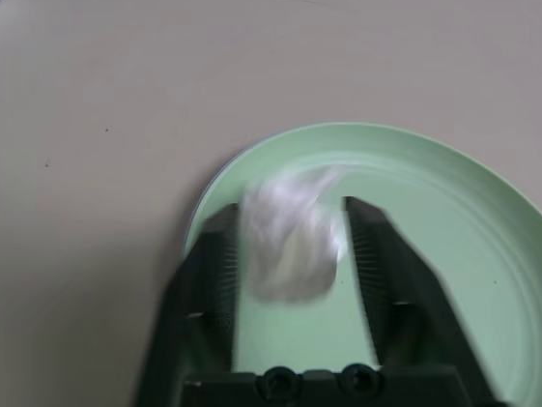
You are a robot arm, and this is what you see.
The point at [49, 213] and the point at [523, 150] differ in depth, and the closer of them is the point at [49, 213].
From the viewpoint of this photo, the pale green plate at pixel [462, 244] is 21.7 cm away.
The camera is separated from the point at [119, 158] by 22.3 cm.
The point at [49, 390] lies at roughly 15.3 cm from the camera.
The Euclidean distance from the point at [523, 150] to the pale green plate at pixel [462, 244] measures 12.7 cm.
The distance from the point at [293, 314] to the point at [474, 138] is 20.4 cm.
